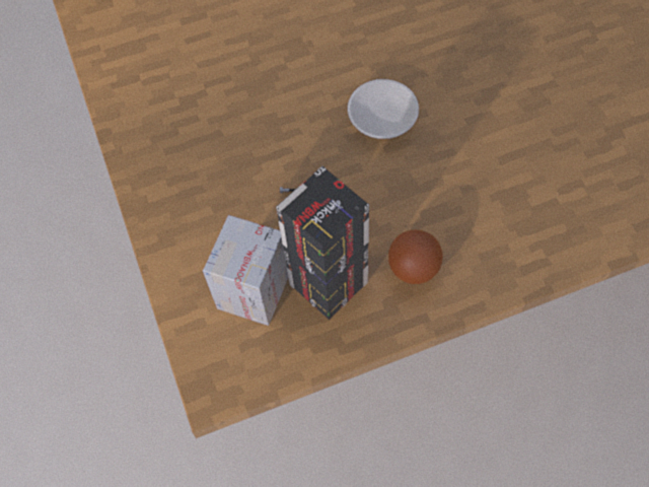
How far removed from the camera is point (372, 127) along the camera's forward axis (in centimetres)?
120.4

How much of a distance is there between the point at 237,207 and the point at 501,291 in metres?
0.35

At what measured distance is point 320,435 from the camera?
194.9 cm

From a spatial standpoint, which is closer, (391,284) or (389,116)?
(391,284)

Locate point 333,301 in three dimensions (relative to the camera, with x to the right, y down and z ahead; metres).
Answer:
(0.010, 0.069, 1.051)

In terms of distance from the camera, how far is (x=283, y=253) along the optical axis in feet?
3.44

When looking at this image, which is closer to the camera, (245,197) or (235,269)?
(235,269)

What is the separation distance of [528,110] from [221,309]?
49.7cm

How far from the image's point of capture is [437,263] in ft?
3.49

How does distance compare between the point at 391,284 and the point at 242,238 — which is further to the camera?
the point at 391,284

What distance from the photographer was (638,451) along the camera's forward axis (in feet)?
6.25

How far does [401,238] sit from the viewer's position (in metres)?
1.07

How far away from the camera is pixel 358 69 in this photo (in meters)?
1.25

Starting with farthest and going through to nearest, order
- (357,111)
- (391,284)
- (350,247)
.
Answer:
1. (357,111)
2. (391,284)
3. (350,247)

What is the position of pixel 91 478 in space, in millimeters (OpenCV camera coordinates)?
(-498, 503, 1927)

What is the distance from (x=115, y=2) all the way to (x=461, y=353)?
1.11m

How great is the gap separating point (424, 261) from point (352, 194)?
167mm

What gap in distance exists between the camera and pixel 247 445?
1945mm

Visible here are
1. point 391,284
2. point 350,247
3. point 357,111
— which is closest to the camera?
point 350,247

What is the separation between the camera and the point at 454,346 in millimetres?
2027

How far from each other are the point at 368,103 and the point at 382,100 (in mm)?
20

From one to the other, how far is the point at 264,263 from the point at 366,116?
1.033 feet

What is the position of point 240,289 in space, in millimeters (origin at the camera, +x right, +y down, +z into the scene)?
(-94, 52, 1009)
